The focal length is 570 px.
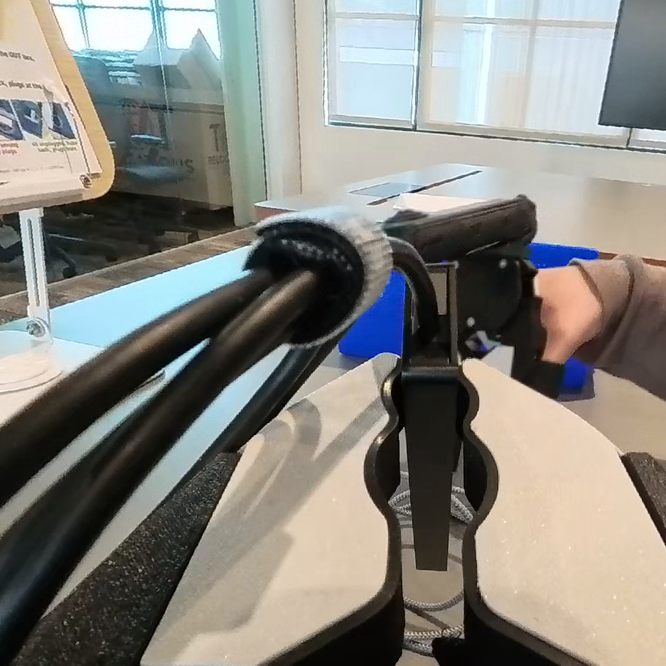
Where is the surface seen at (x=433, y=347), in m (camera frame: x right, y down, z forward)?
(0.022, 0.004, 0.117)

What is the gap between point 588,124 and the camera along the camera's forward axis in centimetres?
386.8

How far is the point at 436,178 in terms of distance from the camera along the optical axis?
5.330 feet

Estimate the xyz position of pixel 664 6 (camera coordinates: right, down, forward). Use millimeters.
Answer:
(1395, -1339, 2354)

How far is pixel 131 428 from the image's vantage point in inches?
2.63

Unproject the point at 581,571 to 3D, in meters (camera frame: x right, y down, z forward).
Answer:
(0.032, 0.031, 0.066)

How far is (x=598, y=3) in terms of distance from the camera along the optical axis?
143.82 inches

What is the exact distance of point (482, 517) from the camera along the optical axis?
3.02 inches

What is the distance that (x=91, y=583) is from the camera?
0.245 ft

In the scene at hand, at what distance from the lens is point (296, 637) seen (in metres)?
0.063

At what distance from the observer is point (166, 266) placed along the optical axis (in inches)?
145.71

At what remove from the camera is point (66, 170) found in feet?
2.013
